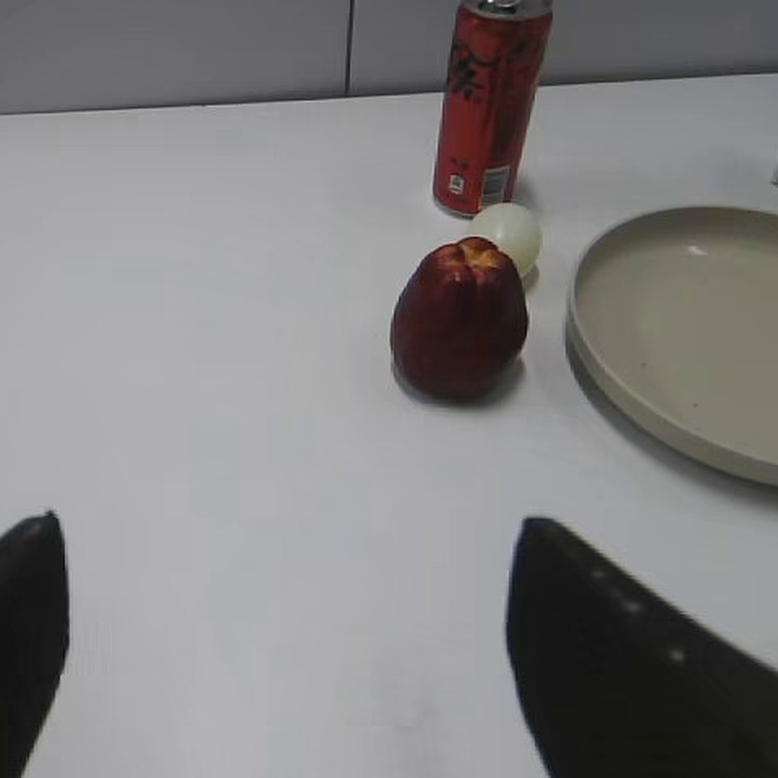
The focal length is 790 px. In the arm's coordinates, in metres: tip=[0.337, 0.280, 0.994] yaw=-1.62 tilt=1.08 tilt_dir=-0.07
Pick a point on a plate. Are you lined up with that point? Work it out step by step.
Plate: pixel (657, 375)
Going straight down, the gripper lands: below the picture
Offset right in the picture ~ 0.226 m
Offset up in the picture ~ 0.246 m
Picture right, in the arm's axes = (cos(yaw), sin(yaw)) = (cos(-1.62), sin(-1.62)) = (-0.049, -0.999)
Picture up, in the arm's axes = (-sin(yaw), cos(yaw)) = (0.999, -0.049)
Move = offset right * picture right + offset up * picture up = 0.226 * (-0.049, -0.999) + 0.246 * (0.999, -0.049) = (0.235, -0.238) m
Goal = tip + move = (0.337, 0.280) + (0.235, -0.238) = (0.572, 0.042) m
Length of the move = sqrt(0.235**2 + (-0.238)**2) = 0.334 m
Lined up (within 0.02 m)? 0.334 >= 0.02, so no
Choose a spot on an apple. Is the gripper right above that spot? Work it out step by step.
Apple: pixel (461, 318)
Going straight down, the gripper lands: below the picture
Offset right in the picture ~ 0.103 m
Offset up in the picture ~ 0.241 m
Picture right, in the arm's axes = (cos(yaw), sin(yaw)) = (cos(-1.62), sin(-1.62)) = (-0.049, -0.999)
Picture up, in the arm's axes = (-sin(yaw), cos(yaw)) = (0.999, -0.049)
Move = offset right * picture right + offset up * picture up = 0.103 * (-0.049, -0.999) + 0.241 * (0.999, -0.049) = (0.236, -0.115) m
Goal = tip + move = (0.337, 0.280) + (0.236, -0.115) = (0.573, 0.165) m
Length of the move = sqrt(0.236**2 + (-0.115)**2) = 0.263 m
Lined up (within 0.02 m)? 0.263 >= 0.02, so no
